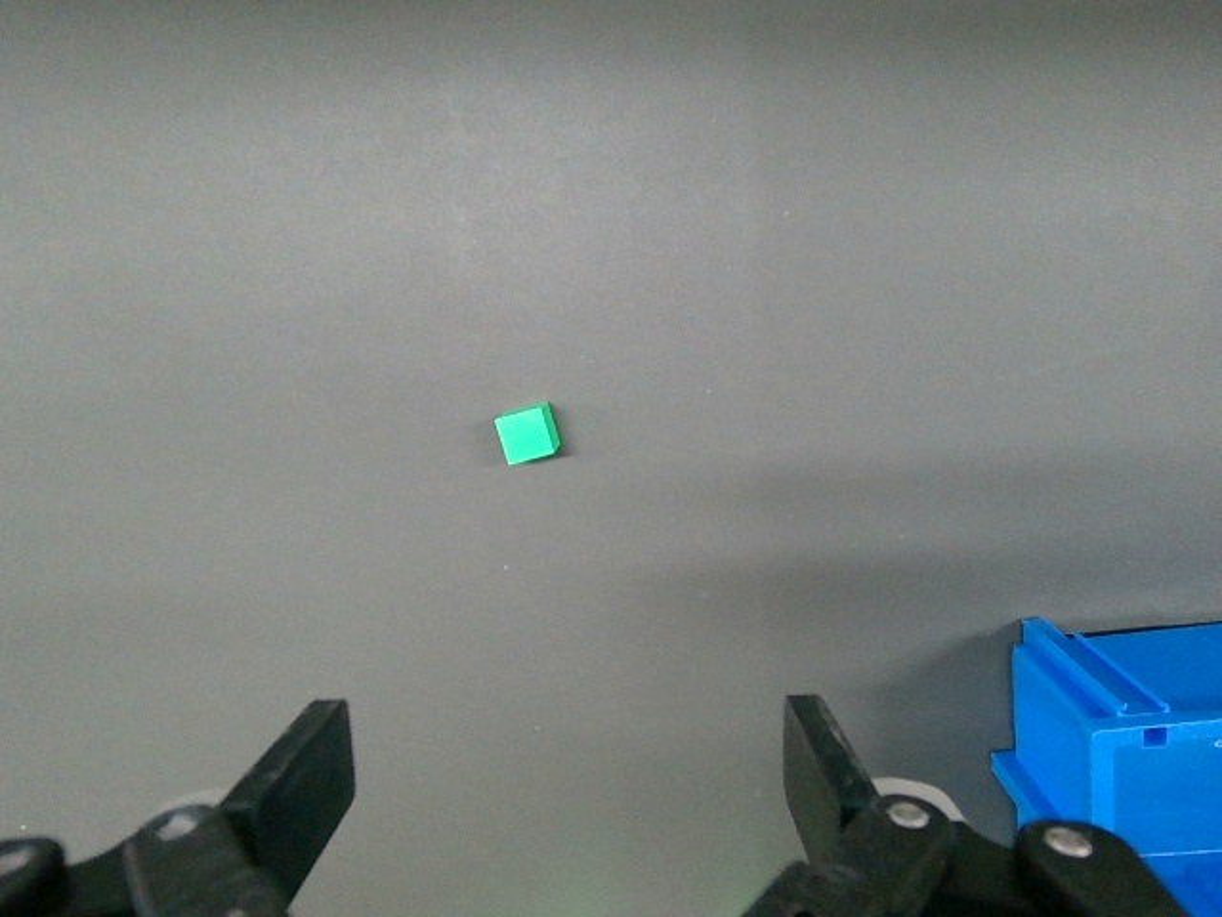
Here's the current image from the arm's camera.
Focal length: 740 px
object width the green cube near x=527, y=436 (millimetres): 44
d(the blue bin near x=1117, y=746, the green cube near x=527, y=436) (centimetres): 42.4
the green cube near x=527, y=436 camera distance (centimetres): 53.3
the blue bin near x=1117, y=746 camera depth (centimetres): 44.5
